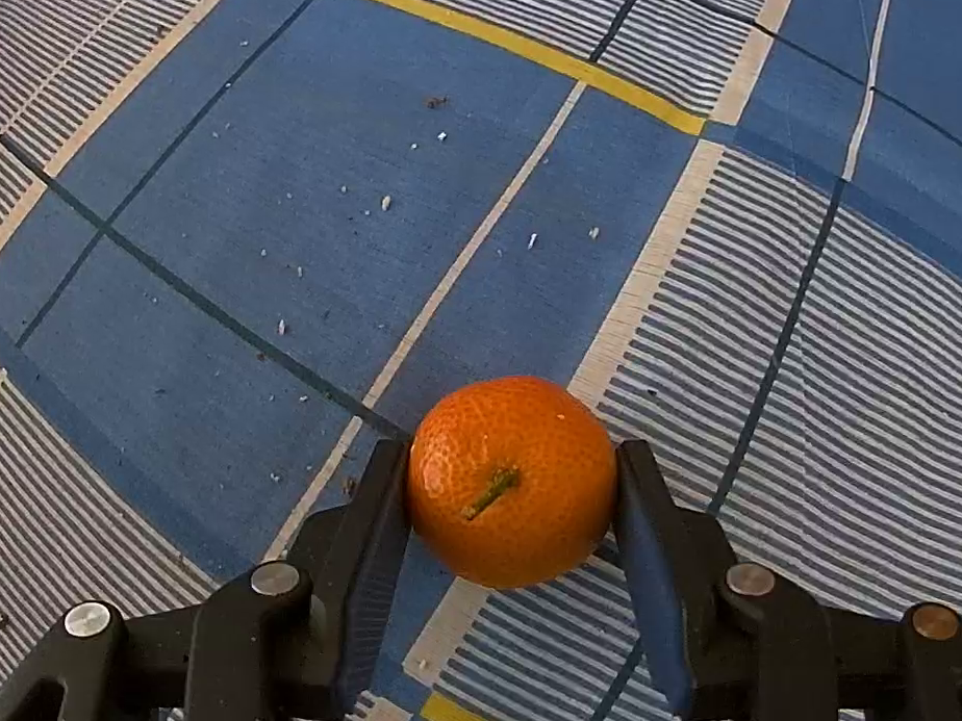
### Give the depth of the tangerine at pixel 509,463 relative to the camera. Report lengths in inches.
4.0 inches.

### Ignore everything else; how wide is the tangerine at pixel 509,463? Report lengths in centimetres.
3.6 centimetres.

